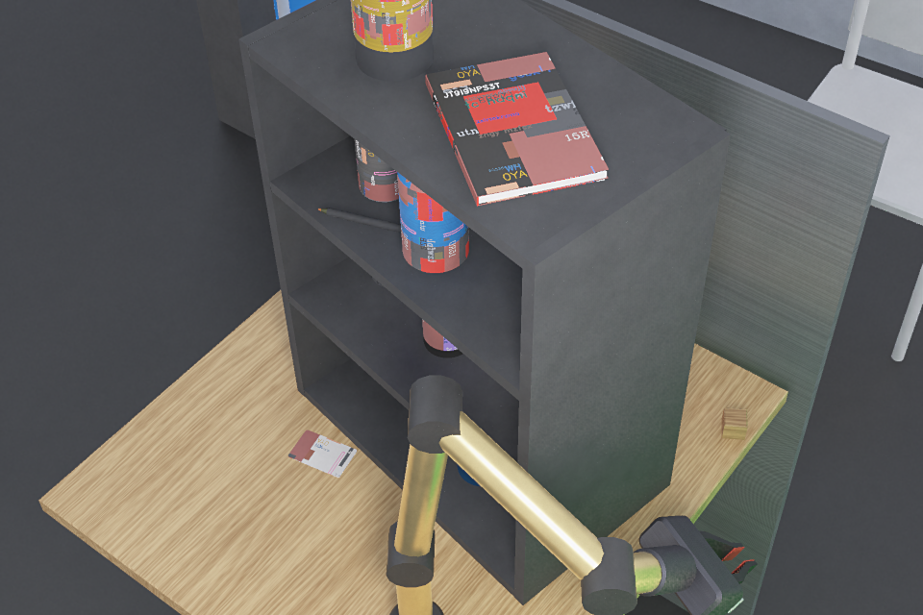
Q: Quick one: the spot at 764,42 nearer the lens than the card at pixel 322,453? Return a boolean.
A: False
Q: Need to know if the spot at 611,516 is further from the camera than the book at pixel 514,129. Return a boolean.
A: True
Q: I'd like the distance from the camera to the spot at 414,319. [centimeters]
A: About 182 cm.
